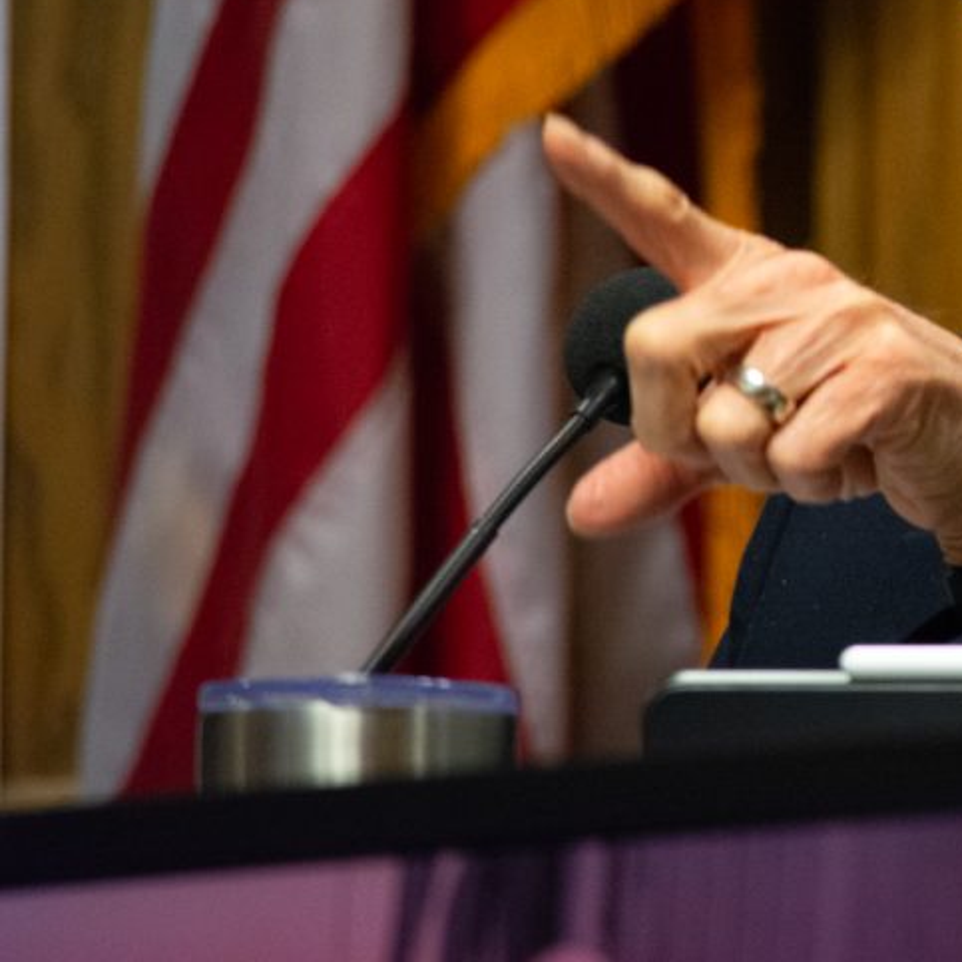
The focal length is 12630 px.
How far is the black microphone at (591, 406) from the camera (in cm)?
348.0
